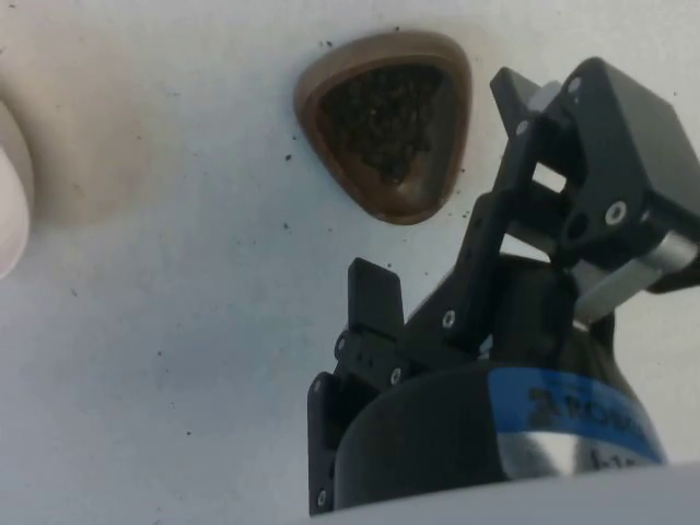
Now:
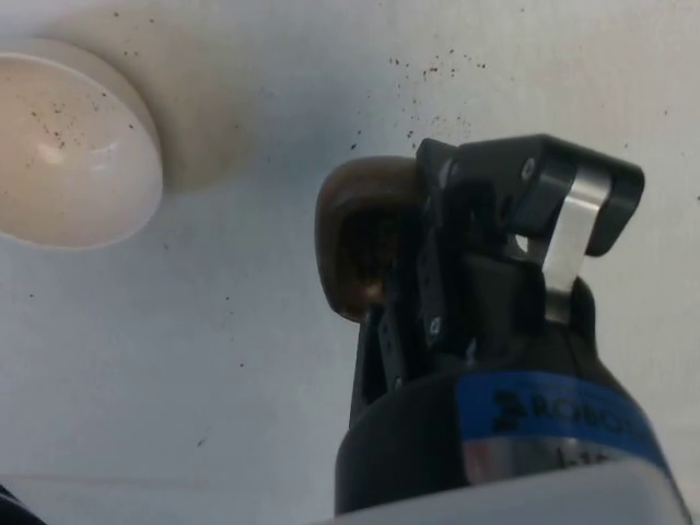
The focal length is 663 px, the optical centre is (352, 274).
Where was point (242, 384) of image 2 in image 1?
[186, 455]
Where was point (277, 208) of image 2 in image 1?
[200, 238]
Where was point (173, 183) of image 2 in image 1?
[66, 212]
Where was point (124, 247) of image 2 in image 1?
[18, 296]
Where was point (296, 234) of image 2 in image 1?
[228, 270]
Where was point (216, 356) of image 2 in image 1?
[150, 422]
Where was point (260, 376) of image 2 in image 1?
[207, 445]
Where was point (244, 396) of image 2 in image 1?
[191, 469]
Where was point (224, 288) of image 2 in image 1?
[149, 340]
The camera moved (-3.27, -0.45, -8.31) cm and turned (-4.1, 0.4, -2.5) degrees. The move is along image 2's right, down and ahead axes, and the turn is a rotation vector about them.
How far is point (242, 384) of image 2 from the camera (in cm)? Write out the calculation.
Match in image 1: (186, 455)
Lens distortion: small
Corrected for the turn = (186, 455) rotated by (4.1, -0.4, 2.5) degrees = (177, 398)
Shift in x = 177 - 242 = -65 px
Pixels from centre = 177 - 352 = -175 px
Depth = (focal length · move right - pixels from centre · move ahead) / shift = (663 · (-3.27) - (-175) · (-8.31)) / (-65) = (-2168.01 - 1454.25) / (-65) = -3622.26 / (-65) = 55.7 cm
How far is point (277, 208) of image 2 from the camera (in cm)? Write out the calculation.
Match in image 1: (200, 238)
Lens distortion: small
Corrected for the turn = (200, 238) rotated by (4.1, -0.4, 2.5) degrees = (197, 183)
Shift in x = 197 - 277 = -80 px
Pixels from centre = 197 - 352 = -155 px
Depth = (focal length · move right - pixels from centre · move ahead) / shift = (663 · (-3.27) - (-155) · (-8.31)) / (-80) = (-2168.01 - 1288.05) / (-80) = -3456.06 / (-80) = 43.2 cm
